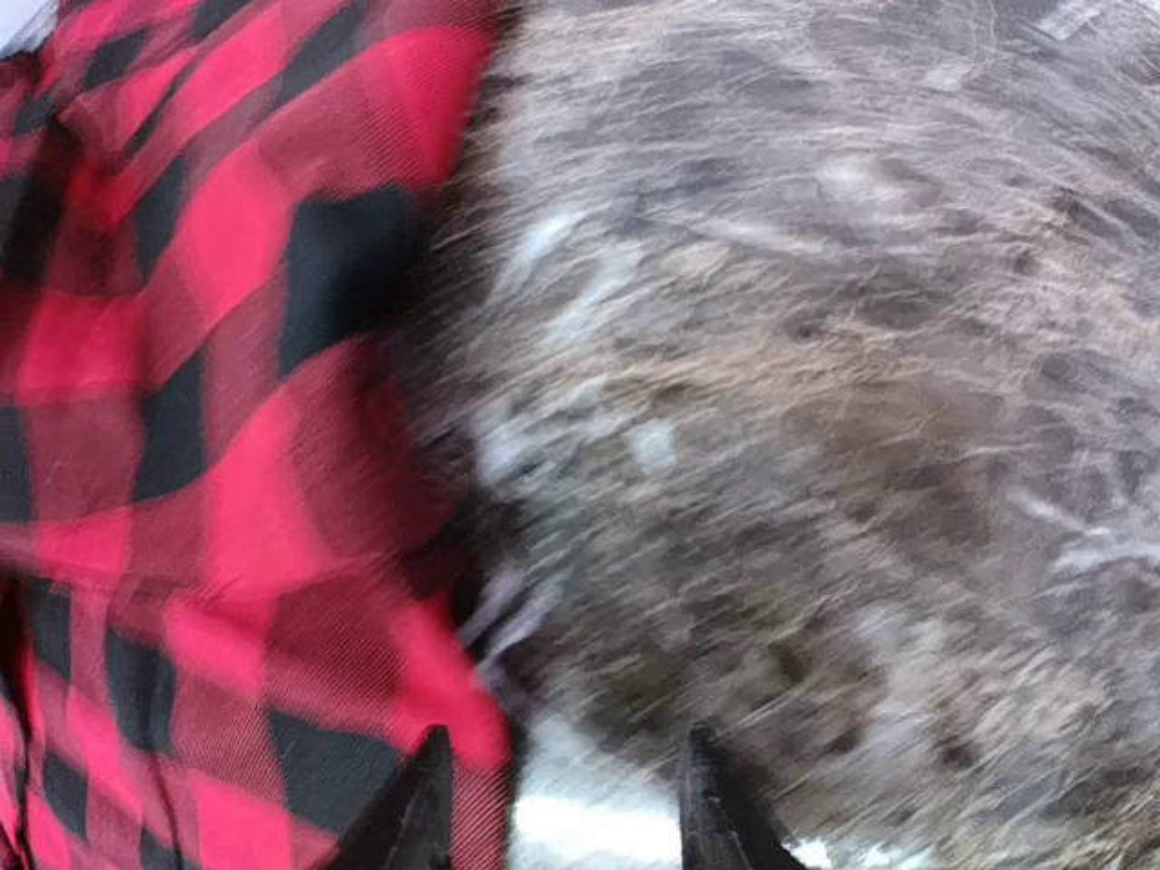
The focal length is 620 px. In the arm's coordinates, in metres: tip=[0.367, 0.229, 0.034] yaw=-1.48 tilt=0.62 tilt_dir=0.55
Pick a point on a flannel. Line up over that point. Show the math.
Flannel: pixel (231, 653)
Where the gripper would land: (599, 710)
Offset right in the picture ≈ -0.092 m
Offset up in the picture ≈ 0.001 m
Picture right, in the arm's axes = (cos(yaw), sin(yaw)) = (cos(-1.48), sin(-1.48)) = (0.091, -0.996)
Picture up, in the arm's axes = (-sin(yaw), cos(yaw)) = (0.996, 0.091)
Move = offset right × picture right + offset up × picture up = -0.092 × (0.091, -0.996) + 0.001 × (0.996, 0.091) = (-0.007, 0.092) m
Goal = tip + move = (0.367, 0.229) + (-0.007, 0.092) = (0.360, 0.321) m
Distance to move = √((-0.007)² + 0.092²) = 0.092 m
Lined up before moving (within 0.02 m)? 0.092 ≥ 0.02, so no
